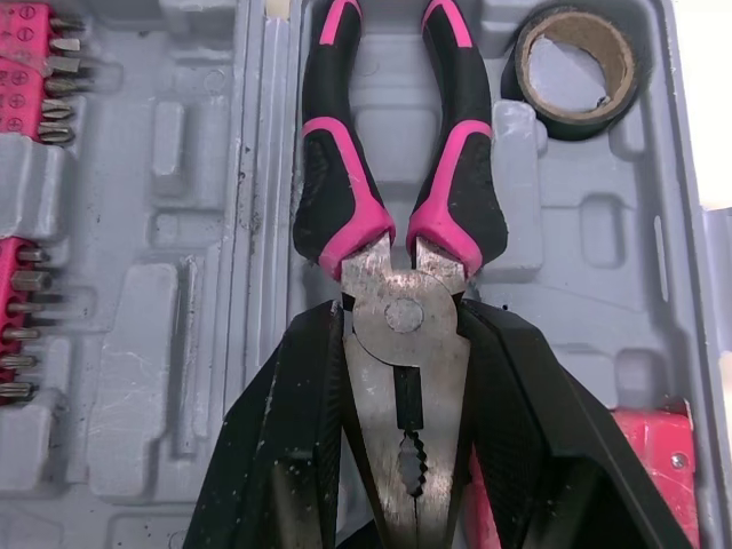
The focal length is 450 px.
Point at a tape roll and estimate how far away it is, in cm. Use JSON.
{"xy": [573, 25], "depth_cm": 14.0}
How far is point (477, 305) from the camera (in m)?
0.09
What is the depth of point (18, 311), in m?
0.13
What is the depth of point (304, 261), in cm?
12.7
